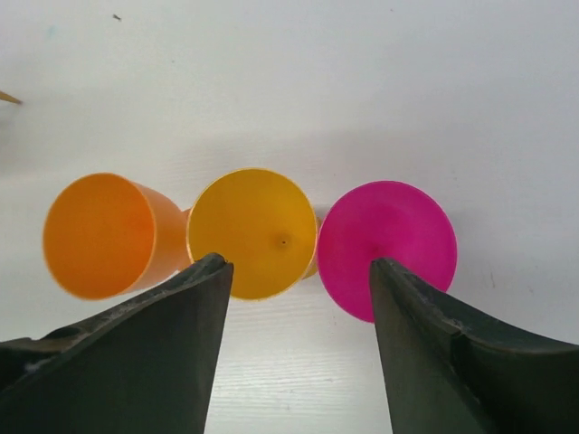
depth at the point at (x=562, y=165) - 36.9 centimetres
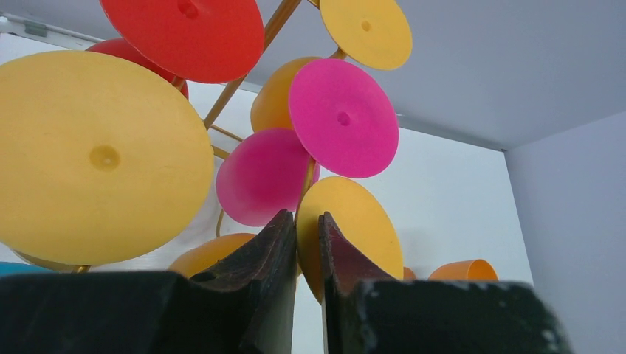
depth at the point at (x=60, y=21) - 43.2 centimetres
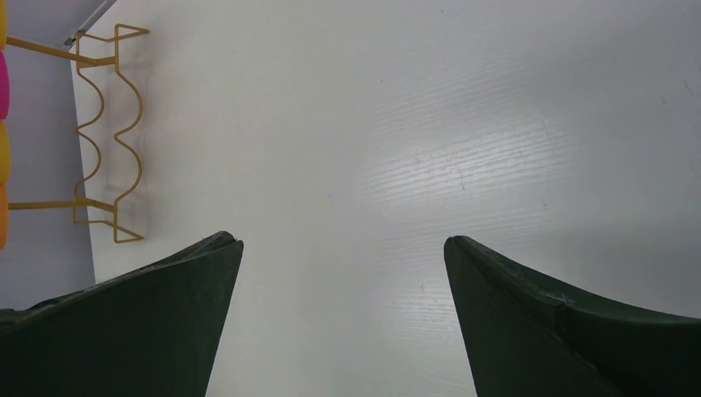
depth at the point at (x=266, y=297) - 44.0 centimetres
